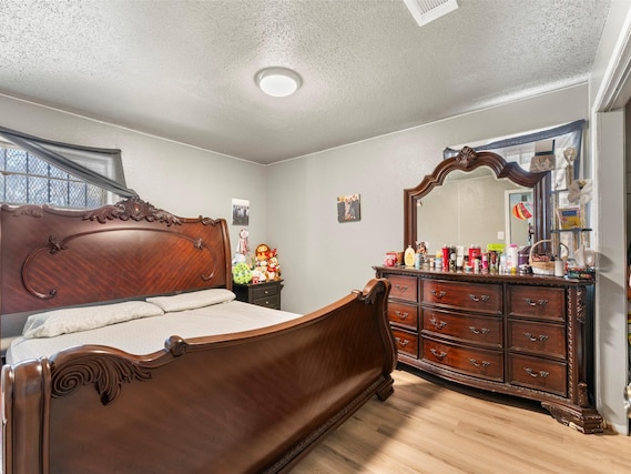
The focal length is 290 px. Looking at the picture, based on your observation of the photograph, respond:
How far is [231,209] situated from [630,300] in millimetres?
3959

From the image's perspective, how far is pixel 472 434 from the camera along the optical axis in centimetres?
185

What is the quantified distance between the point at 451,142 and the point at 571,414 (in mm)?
2347

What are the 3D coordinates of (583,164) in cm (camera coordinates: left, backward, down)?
(-207, -224, -56)

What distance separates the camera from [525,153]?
97.6 inches

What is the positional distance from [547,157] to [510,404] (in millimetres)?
1960

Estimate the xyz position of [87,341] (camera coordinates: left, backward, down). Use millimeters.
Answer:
(1558, -1913, 708)

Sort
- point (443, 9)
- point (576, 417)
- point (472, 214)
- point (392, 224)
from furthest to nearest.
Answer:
point (392, 224) → point (472, 214) → point (576, 417) → point (443, 9)

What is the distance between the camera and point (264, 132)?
3192mm

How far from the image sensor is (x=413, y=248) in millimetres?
3030

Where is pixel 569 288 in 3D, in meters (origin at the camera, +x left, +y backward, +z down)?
(-1.72, -1.97, 0.34)

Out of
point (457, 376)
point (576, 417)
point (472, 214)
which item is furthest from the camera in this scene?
point (472, 214)

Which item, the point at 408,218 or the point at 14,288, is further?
the point at 408,218

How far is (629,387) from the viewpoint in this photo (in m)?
0.51

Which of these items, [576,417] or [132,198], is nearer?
[576,417]

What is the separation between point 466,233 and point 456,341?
102cm

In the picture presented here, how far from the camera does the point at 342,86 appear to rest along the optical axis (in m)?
2.27

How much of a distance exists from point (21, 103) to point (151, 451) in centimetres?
298

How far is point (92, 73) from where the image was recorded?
2025 mm

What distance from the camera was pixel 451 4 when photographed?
1489 millimetres

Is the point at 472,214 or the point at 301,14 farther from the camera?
the point at 472,214

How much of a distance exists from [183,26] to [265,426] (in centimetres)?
218

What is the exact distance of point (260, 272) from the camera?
3924mm
